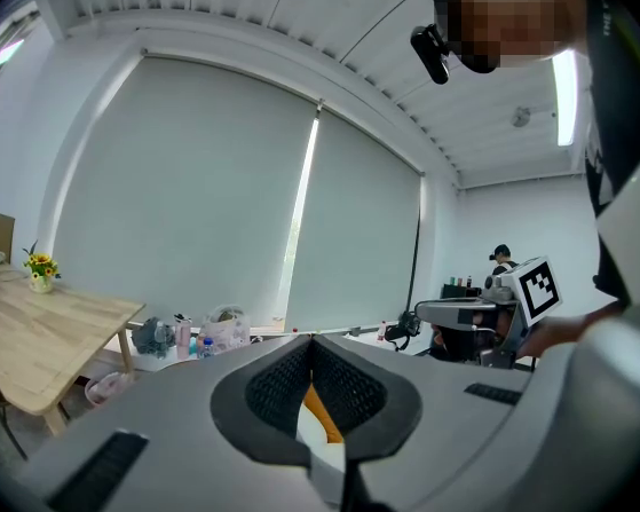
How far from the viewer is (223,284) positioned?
1079 millimetres

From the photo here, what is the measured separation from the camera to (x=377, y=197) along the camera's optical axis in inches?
68.36

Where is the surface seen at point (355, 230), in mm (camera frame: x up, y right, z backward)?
(234, 334, -1594)

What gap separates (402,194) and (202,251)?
217.9 cm

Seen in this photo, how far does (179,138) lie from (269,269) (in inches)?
45.56

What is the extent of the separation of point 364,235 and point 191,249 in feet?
4.770

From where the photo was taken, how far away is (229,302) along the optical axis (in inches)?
43.63

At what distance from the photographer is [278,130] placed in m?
1.179

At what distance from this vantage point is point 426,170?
2.162 meters

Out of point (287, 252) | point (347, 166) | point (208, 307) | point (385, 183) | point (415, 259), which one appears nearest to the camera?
point (208, 307)

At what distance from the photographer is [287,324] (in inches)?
51.04

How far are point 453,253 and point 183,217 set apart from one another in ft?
11.020

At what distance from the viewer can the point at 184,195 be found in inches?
35.22

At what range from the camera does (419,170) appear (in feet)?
7.123

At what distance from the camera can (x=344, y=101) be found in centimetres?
132.8

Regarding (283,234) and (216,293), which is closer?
(216,293)

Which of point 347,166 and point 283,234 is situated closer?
point 283,234

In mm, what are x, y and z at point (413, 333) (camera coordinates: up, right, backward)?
(-925, 1112, -1841)

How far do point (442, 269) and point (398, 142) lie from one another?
1.788 metres

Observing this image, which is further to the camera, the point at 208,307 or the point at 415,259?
the point at 415,259

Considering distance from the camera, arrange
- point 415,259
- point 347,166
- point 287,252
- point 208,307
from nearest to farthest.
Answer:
point 208,307 < point 287,252 < point 347,166 < point 415,259

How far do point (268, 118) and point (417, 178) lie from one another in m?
2.094

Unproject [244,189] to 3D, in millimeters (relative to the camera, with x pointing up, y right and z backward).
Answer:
(467, -529, -1099)
